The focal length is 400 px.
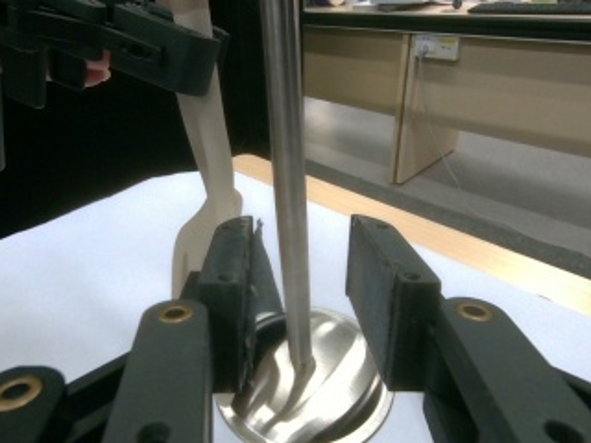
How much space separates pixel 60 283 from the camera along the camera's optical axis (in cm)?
44.2

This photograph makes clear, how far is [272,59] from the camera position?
19.9cm

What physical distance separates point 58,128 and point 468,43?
135.9 cm

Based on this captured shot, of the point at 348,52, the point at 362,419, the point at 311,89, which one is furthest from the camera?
the point at 311,89

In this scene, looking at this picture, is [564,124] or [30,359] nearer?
[30,359]

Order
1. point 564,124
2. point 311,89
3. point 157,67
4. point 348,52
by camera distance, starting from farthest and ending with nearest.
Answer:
point 311,89 > point 348,52 > point 564,124 > point 157,67

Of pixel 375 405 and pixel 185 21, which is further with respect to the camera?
pixel 375 405

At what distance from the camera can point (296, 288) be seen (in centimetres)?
28.1

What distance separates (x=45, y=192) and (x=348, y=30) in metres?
1.453

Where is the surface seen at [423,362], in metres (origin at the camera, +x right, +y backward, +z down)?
(0.025, -0.079, 0.027)

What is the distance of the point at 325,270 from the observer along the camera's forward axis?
1.472 ft

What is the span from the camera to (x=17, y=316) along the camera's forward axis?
0.399 m

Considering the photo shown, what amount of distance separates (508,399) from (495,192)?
194.5 cm

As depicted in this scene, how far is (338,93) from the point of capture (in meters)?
1.951

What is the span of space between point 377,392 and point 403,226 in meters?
0.274

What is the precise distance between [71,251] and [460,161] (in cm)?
197.4

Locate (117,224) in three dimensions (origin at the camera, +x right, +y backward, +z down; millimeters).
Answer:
(-251, -544, 4)

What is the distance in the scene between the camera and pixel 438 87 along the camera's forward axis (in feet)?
5.273

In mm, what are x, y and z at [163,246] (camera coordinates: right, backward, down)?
(-168, -496, 32)

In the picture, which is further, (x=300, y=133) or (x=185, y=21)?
(x=300, y=133)

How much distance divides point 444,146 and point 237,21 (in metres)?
1.239

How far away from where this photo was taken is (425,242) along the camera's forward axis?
20.18 inches

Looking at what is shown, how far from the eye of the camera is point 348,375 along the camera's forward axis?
329mm
